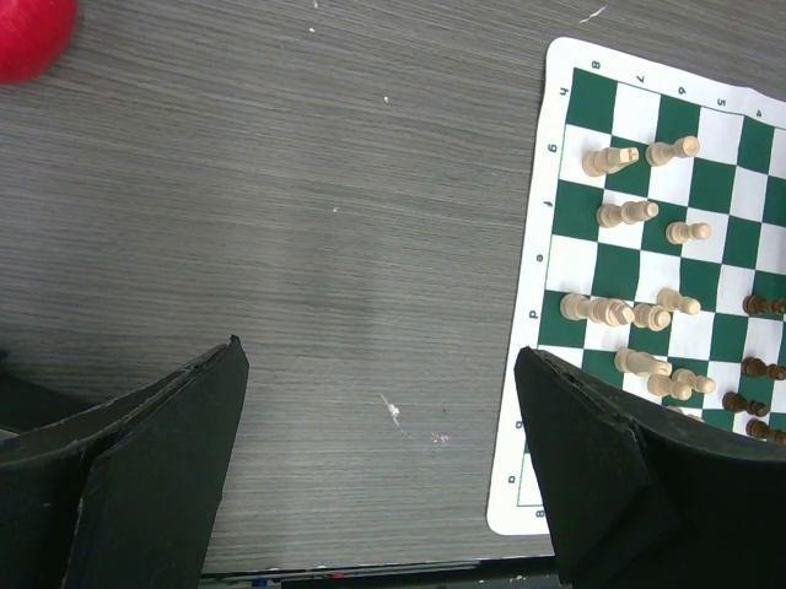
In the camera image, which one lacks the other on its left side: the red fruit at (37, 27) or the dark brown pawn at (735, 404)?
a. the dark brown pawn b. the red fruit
b
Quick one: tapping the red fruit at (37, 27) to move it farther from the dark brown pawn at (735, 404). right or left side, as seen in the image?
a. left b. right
b
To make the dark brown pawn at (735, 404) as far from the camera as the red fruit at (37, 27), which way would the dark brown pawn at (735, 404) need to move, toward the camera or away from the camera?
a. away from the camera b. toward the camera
b
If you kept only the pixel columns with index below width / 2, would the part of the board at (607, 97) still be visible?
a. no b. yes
a
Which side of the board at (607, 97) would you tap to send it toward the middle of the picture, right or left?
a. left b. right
b
